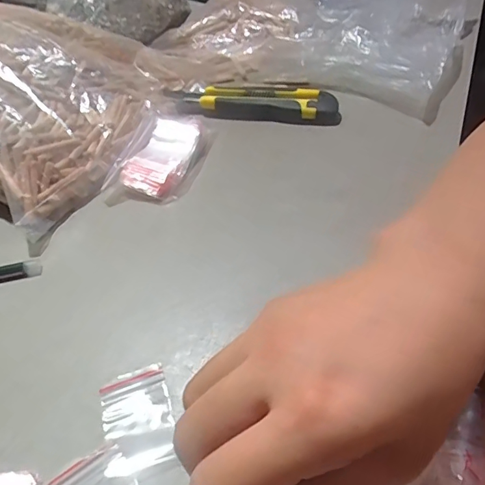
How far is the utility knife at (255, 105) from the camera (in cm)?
46.7
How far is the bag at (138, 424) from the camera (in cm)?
25.9
